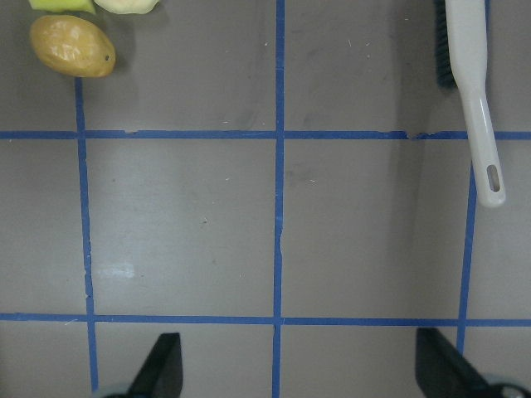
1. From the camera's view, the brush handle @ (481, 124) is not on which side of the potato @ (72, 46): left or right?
left
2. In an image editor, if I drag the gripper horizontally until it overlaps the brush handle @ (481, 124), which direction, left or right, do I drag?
right
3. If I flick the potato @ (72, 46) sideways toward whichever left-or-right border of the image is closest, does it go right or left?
left
